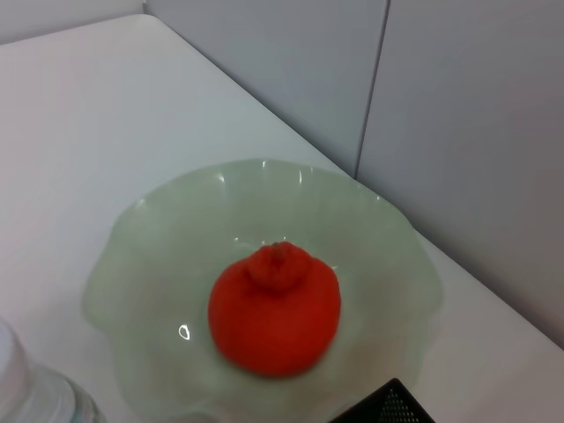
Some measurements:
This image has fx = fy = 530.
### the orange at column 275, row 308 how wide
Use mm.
81 millimetres

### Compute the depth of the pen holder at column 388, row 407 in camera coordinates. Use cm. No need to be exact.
23 centimetres

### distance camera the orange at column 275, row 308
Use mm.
318 millimetres

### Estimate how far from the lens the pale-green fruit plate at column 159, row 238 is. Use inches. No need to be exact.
15 inches

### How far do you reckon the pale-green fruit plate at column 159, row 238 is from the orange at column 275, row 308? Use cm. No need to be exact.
11 centimetres

